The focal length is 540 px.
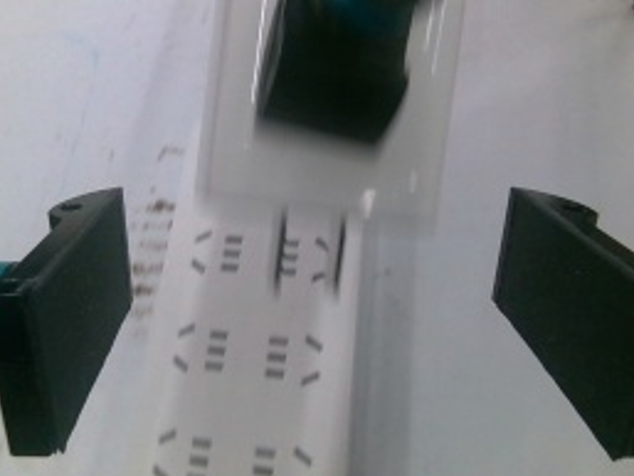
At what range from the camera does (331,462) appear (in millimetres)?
201

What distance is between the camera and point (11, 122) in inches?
12.04

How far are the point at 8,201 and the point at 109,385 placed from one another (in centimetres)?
12.6

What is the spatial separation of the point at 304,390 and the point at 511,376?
0.292ft

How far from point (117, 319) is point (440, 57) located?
239 millimetres

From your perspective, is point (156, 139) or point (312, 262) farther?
point (156, 139)

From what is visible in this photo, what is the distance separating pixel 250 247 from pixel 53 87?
182 mm

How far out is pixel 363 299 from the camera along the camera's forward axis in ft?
0.820

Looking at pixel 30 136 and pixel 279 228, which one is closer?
pixel 279 228

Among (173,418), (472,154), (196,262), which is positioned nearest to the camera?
(173,418)

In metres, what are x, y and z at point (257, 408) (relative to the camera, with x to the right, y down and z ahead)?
(-0.023, 0.066, 0.210)

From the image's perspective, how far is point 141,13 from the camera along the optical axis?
0.328 m

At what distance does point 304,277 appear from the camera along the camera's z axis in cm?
22.7

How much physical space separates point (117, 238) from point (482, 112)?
224 millimetres

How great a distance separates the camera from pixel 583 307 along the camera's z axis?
0.295ft

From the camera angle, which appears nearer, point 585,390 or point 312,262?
point 585,390

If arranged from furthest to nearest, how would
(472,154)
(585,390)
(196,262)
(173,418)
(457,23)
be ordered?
1. (457,23)
2. (472,154)
3. (196,262)
4. (173,418)
5. (585,390)

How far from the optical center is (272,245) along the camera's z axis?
23.3 cm

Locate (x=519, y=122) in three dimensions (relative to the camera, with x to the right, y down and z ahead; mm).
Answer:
(101, -58, 277)

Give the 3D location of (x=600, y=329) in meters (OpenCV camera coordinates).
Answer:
(0.043, 0.014, 0.086)

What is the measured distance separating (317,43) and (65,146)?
222mm

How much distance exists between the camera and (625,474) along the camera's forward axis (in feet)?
0.716

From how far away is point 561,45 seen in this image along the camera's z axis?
0.955 feet
